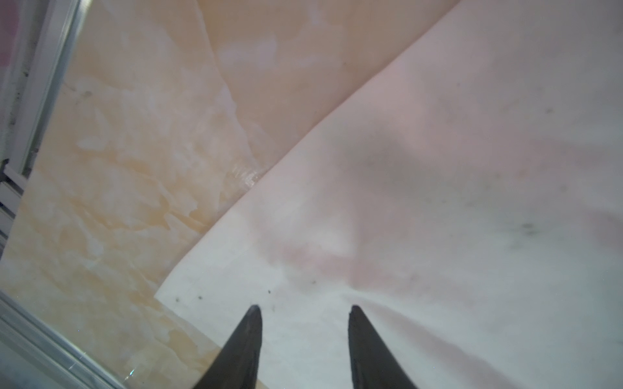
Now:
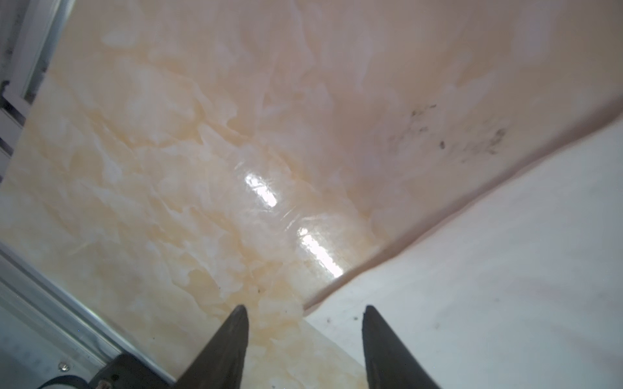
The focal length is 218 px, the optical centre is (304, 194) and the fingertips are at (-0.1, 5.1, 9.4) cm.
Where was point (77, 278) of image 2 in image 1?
[73, 328]
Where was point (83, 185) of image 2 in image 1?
[71, 256]
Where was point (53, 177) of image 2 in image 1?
[46, 248]
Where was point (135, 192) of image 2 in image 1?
[116, 264]
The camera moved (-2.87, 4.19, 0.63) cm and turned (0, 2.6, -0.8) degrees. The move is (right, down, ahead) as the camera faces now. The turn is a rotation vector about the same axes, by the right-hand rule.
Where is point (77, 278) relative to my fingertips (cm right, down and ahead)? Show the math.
Match in image 1: (73, 328)
Lens distortion: small
Corrected for the turn = (73, 328) rotated by (0, -2.6, 0.8) degrees = (49, 331)
Disparity in y = 331 − 278 = 53 px
Pixels from centre = 331 − 194 = 137 px
Depth = (focal length × move down − pixels from centre × move ahead) / disparity = (218 × 4.19 − 137 × 0.63) / 53 = (913.42 − 86.31) / 53 = 827.11 / 53 = 15.6 cm
Right of the camera ≈ -16.3 cm
Down from the camera ≈ 5.6 cm
Offset = (right, down, depth) − fingertips = (-16.3, 5.6, 15.6) − (-0.1, 5.1, 9.4) = (-16.2, 0.5, 6.2) cm
Between the fingers? no
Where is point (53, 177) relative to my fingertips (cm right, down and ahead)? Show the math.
Match in image 1: (46, 248)
Lens distortion: small
Corrected for the turn = (46, 248) rotated by (0, -2.6, 0.8) degrees = (20, 247)
Disparity in y = 247 − 177 = 70 px
Pixels from centre = 247 − 194 = 53 px
Depth = (focal length × move down − pixels from centre × move ahead) / disparity = (218 × 4.19 − 53 × 0.63) / 70 = (913.42 − 33.39) / 70 = 880.03 / 70 = 12.6 cm
Right of the camera = (x − centre x) × depth / focal length = (53 − 304) × 12.6 / 218 = -14.5 cm
Down from the camera = (y − centre y) × depth / focal length = (177 − 194) × 12.6 / 218 = -1.0 cm
Offset = (right, down, depth) − fingertips = (-14.5, -1.0, 12.6) − (-0.1, 5.1, 9.4) = (-14.4, -6.1, 3.2) cm
Between the fingers? no
